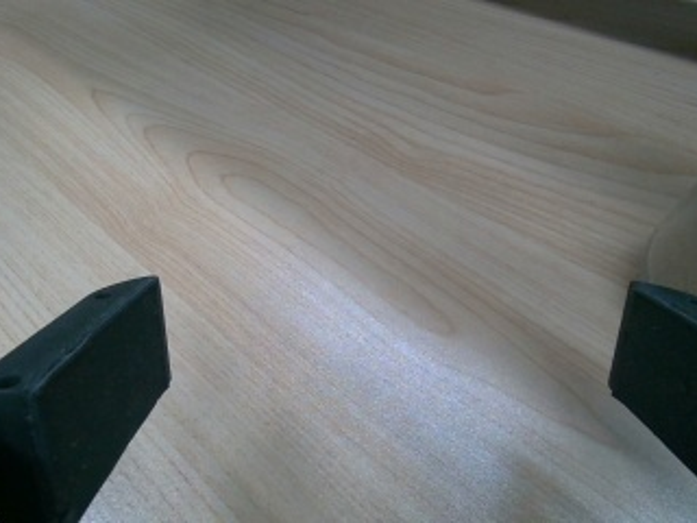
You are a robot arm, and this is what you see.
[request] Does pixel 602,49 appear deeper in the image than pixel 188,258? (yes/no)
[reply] Yes
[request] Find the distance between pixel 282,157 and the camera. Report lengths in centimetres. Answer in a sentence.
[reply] It's 21cm away.
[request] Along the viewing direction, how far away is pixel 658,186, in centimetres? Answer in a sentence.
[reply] It's 20cm away.
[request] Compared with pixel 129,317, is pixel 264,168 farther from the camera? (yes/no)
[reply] Yes
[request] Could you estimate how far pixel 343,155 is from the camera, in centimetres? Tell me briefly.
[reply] 21cm.
